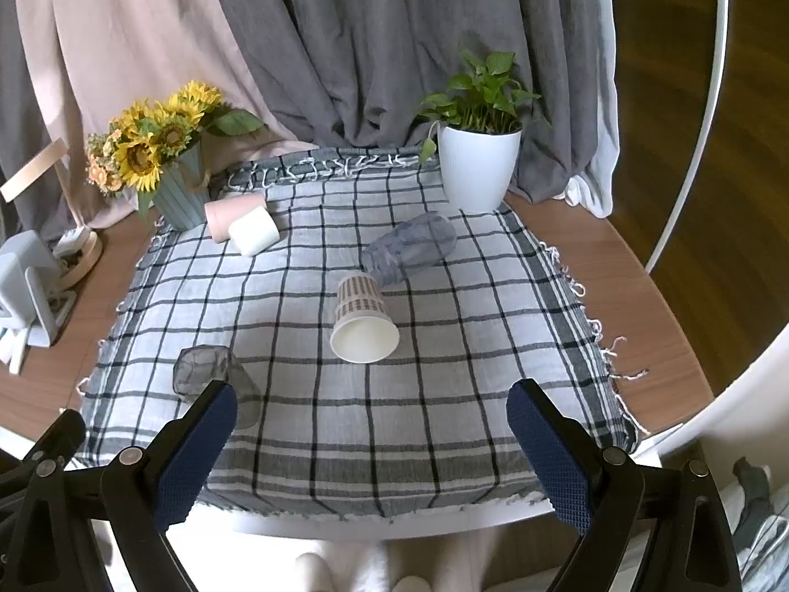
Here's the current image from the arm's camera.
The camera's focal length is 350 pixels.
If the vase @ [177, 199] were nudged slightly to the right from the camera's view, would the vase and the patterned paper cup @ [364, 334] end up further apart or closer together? closer together
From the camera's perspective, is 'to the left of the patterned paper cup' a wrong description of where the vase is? no
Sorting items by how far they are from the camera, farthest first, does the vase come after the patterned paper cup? no
